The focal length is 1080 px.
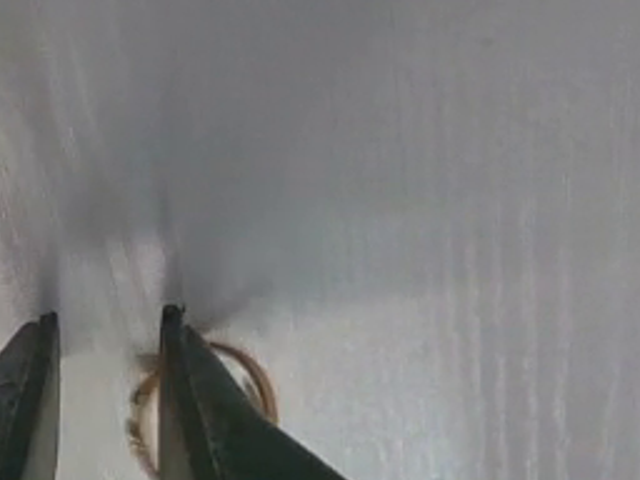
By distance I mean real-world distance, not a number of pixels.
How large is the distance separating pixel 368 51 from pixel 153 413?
2.49 inches

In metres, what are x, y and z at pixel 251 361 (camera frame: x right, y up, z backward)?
(-0.010, -0.017, -0.154)

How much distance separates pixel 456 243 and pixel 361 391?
0.027m

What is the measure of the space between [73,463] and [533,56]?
8.9 centimetres

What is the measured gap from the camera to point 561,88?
0.136 metres

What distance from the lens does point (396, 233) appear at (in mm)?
145

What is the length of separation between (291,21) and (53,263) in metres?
0.046

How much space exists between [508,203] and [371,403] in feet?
0.121

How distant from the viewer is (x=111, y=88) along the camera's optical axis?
0.129m

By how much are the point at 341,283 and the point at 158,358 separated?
0.027 m

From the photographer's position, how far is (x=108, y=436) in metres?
0.160

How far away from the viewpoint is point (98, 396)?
15.6 centimetres

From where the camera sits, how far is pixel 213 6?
0.411 feet

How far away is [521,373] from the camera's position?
0.525 feet

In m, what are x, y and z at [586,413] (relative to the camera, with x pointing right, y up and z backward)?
(0.037, -0.025, -0.165)

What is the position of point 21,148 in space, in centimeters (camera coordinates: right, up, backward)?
(-3.8, 1.2, -13.2)

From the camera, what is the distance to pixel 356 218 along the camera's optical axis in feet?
0.470

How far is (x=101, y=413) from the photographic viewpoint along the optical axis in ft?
0.518
